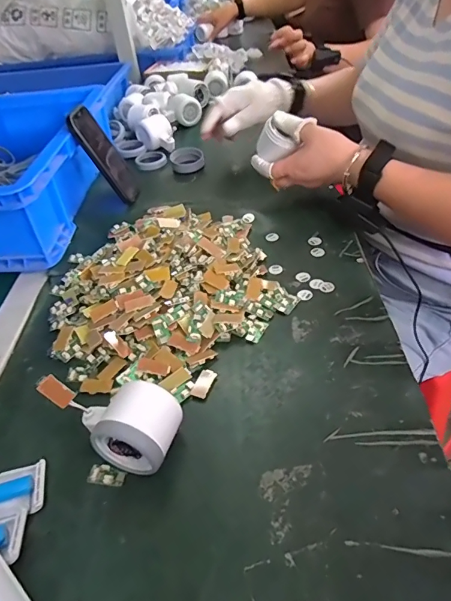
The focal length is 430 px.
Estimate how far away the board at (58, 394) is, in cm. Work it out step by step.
Edges: (40, 380), (70, 403)
Real size parallel to the image plane ≈ 3.0 cm
Size in the image = √((70 - 40)² + (403 - 380)²) = 38 px
Distance from the camera = focal length × real size / size in the image = 430 × 3.0 / 38 = 33.9 cm
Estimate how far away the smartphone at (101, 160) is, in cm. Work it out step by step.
Edges: (72, 111), (136, 199)
Real size parallel to the image plane ≈ 16.7 cm
Size in the image = √((136 - 72)² + (199 - 111)²) = 109 px
Distance from the camera = focal length × real size / size in the image = 430 × 16.7 / 109 = 65.9 cm
